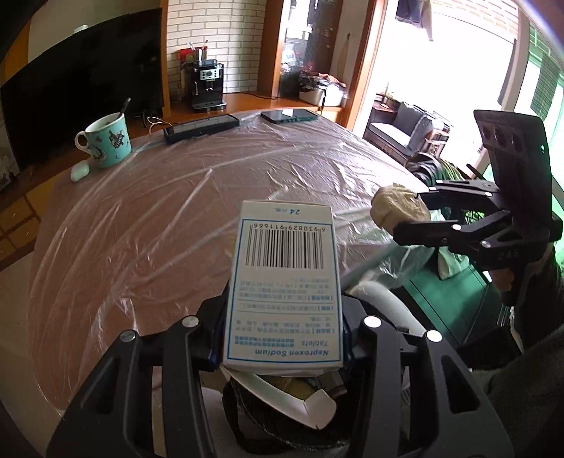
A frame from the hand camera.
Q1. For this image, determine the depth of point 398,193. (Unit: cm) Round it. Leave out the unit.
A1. 15

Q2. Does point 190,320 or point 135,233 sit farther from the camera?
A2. point 135,233

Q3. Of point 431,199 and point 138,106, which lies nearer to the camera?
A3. point 431,199

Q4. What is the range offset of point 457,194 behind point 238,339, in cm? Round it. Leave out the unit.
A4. 8

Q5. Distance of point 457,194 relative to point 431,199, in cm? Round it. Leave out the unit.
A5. 3

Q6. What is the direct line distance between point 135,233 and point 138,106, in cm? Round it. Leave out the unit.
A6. 135

